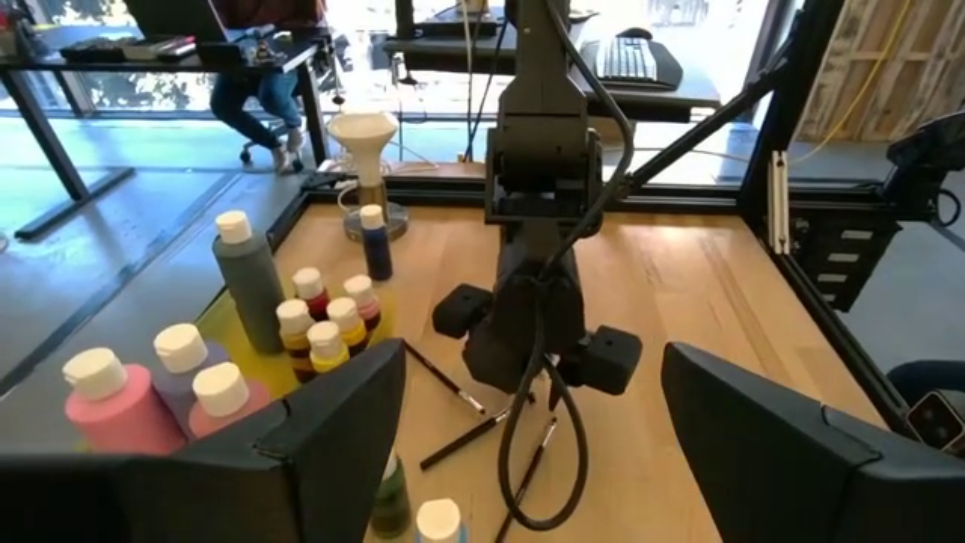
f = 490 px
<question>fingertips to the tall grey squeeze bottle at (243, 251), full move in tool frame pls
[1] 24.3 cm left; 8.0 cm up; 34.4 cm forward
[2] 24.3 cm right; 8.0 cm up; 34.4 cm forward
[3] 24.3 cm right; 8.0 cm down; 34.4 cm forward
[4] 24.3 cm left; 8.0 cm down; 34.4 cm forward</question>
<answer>4</answer>
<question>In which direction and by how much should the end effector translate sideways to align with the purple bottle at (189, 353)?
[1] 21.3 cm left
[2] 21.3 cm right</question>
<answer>1</answer>
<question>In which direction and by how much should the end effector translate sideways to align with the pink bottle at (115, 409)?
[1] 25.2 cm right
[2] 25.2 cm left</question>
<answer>2</answer>
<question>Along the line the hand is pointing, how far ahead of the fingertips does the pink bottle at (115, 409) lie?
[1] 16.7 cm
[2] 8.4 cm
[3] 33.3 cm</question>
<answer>1</answer>
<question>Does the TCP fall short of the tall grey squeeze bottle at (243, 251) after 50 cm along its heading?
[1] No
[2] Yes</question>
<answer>1</answer>
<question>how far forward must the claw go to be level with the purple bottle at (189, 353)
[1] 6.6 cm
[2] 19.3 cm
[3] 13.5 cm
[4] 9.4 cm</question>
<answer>2</answer>
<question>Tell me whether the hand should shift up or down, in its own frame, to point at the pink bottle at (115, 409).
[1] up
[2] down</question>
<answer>2</answer>
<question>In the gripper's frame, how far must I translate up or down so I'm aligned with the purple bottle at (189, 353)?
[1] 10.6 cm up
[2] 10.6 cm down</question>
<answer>2</answer>
